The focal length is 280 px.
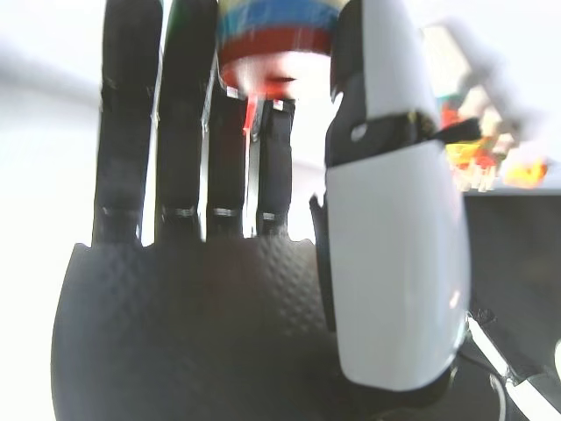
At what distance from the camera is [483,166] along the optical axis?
10.38 inches

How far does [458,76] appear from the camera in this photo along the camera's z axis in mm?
180
